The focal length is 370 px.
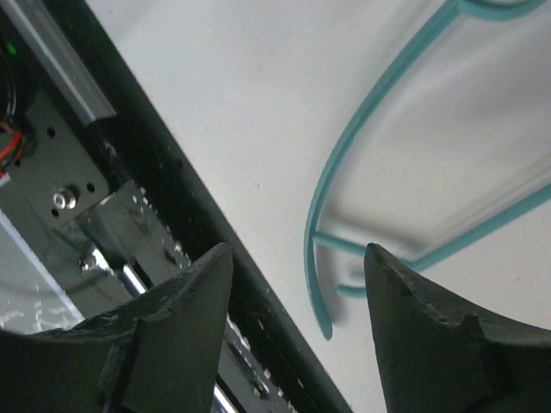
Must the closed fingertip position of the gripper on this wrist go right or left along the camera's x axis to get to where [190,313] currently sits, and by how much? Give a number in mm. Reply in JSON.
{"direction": "left", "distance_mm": 30}

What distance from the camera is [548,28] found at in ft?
0.483

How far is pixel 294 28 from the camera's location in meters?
0.180

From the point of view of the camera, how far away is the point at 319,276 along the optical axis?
0.228 metres

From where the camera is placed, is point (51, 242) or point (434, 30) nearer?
point (434, 30)

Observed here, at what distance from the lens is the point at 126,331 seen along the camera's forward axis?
0.066m

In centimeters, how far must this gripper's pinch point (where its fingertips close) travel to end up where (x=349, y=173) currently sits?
6.7

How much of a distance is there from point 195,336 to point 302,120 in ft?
0.433

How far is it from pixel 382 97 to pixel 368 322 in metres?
0.136

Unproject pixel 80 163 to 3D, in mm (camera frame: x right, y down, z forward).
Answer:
(-121, -27, 239)

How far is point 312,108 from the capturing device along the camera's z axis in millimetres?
192

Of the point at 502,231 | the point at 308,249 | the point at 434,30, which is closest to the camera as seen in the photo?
the point at 434,30

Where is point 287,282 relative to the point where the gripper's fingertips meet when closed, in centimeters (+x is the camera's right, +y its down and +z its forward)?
(-0.1, 3.2, 8.8)

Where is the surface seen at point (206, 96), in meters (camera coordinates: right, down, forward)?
(-0.038, -0.061, 0.209)

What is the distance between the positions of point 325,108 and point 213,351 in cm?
12.8

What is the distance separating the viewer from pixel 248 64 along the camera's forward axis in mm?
194

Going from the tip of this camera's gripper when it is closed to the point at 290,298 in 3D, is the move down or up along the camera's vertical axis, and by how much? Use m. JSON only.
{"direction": "down", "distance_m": 0.043}

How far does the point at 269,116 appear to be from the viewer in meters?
0.201

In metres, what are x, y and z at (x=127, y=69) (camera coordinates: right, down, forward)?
(-0.087, -0.081, 0.226)

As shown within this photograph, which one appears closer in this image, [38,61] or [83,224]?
[38,61]

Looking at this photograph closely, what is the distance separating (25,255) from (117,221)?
100mm

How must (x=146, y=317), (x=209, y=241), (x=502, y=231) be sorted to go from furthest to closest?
(x=209, y=241) > (x=502, y=231) > (x=146, y=317)

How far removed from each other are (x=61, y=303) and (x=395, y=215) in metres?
0.269

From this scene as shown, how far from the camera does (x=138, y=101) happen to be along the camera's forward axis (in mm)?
232

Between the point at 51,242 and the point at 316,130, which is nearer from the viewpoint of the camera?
the point at 316,130

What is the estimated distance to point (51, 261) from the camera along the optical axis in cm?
29.0

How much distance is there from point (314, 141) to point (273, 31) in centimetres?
5.8
